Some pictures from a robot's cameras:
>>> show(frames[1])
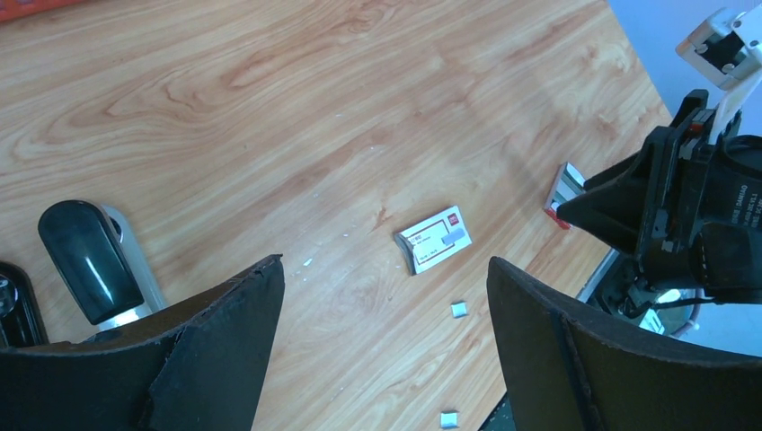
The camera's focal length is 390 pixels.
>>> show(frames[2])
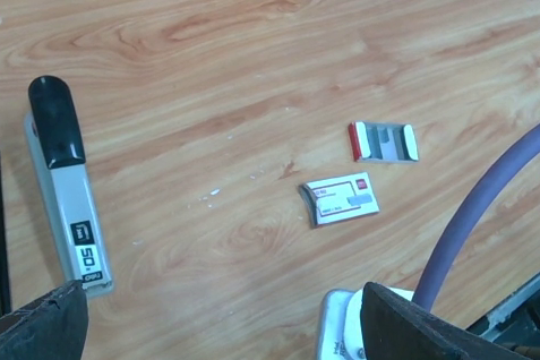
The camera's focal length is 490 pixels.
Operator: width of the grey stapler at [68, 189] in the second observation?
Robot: 1.3 inches or so.
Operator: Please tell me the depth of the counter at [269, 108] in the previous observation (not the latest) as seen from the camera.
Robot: Roughly 12.2 inches.
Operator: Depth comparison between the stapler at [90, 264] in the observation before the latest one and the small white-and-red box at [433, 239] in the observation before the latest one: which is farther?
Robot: The small white-and-red box is farther.
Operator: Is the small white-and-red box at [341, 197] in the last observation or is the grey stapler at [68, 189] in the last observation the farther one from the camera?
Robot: The small white-and-red box is further away.
